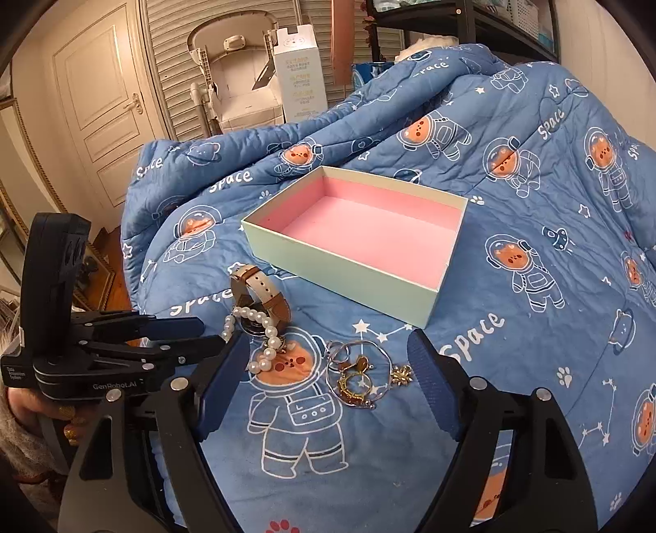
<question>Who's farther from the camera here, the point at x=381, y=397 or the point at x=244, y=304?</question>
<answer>I'd go with the point at x=244, y=304.</answer>
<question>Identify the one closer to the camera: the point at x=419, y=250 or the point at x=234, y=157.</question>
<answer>Looks like the point at x=419, y=250.</answer>
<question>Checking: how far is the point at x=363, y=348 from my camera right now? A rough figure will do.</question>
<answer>The point at x=363, y=348 sits about 0.19 metres away.</answer>
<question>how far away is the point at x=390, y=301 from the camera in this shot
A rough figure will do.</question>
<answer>0.20 metres, roughly.</answer>
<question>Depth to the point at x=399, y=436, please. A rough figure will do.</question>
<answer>Roughly 0.14 metres from the viewpoint.</answer>
